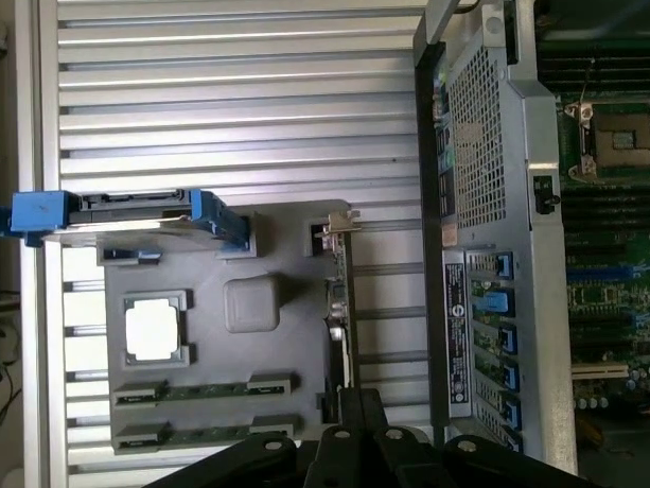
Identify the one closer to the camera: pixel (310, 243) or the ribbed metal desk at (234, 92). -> pixel (310, 243)
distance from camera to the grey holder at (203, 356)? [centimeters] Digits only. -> 36.2
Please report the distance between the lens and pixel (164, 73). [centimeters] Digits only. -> 38.7
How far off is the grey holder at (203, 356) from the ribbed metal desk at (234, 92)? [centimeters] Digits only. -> 24.0
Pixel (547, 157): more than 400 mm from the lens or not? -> no
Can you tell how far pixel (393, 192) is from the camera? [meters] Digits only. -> 0.379
